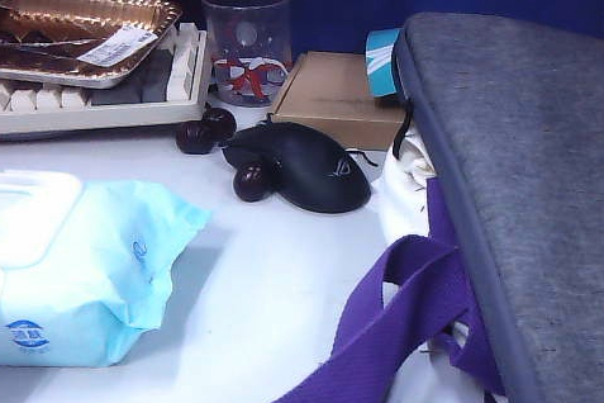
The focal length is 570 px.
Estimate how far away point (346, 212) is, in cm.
40.9
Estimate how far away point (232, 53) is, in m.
0.532
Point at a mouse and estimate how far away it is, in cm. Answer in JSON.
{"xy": [304, 164], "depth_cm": 40.6}
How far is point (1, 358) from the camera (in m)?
0.272
